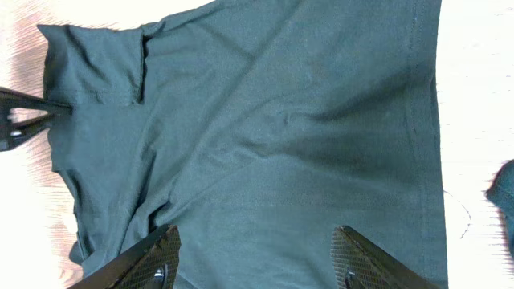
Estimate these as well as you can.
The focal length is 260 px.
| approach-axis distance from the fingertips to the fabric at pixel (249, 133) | 19.3 centimetres |
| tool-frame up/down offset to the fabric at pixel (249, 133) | down: 3.8 centimetres |
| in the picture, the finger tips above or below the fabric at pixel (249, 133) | below |
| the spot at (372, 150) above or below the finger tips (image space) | above |
